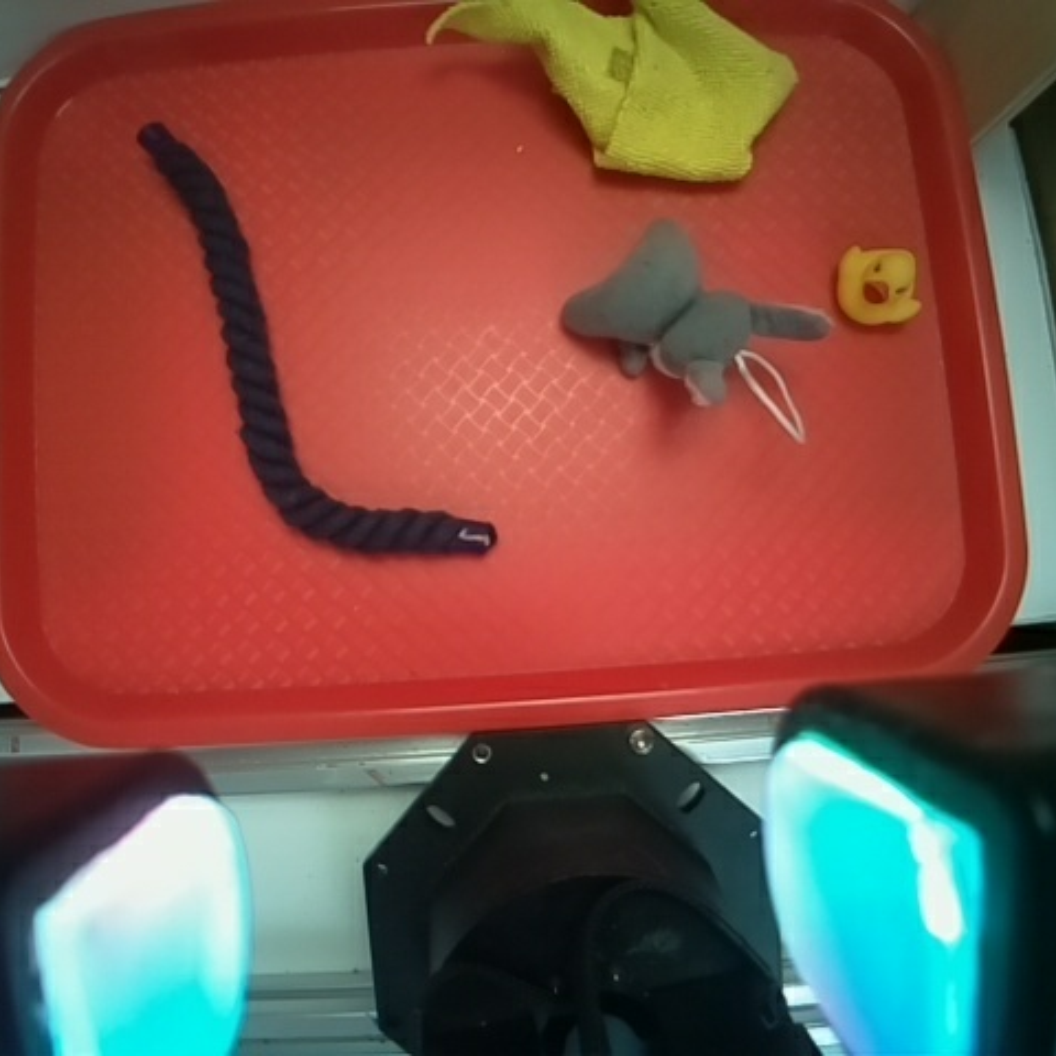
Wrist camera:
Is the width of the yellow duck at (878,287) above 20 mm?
Yep

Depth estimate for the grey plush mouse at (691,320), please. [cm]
The depth is 25.8 cm.

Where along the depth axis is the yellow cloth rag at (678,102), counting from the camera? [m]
The depth is 0.283 m.

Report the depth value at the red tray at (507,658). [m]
Roughly 0.286 m from the viewpoint.

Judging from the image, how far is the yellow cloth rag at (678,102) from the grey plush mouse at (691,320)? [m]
Just about 0.100 m.

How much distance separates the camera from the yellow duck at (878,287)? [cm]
Maybe 27.9 cm.

